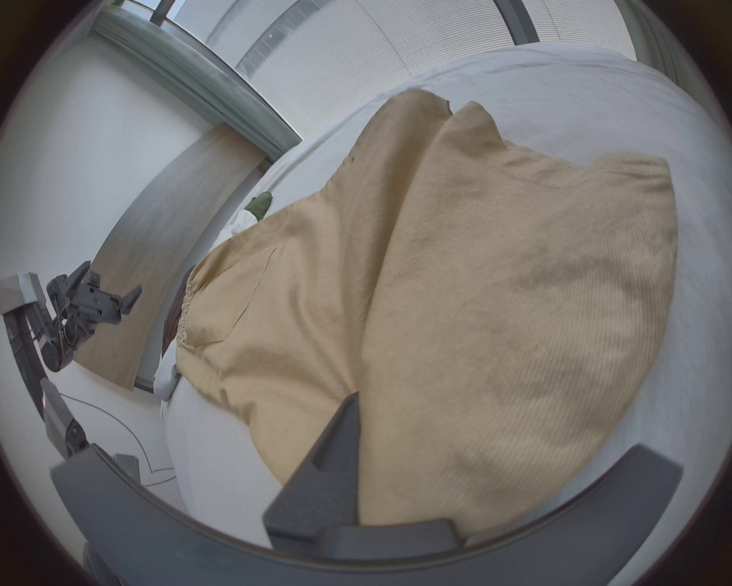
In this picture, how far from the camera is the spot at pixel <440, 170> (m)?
It's about 0.088 m away.
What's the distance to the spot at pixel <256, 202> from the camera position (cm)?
It's 40.0 cm away.
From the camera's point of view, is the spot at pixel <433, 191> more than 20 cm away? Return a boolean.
False
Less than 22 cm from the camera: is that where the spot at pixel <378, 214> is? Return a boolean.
True
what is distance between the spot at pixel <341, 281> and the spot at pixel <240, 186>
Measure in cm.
My estimate is 131.9 cm.
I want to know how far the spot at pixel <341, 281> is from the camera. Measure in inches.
Around 4.5 in.
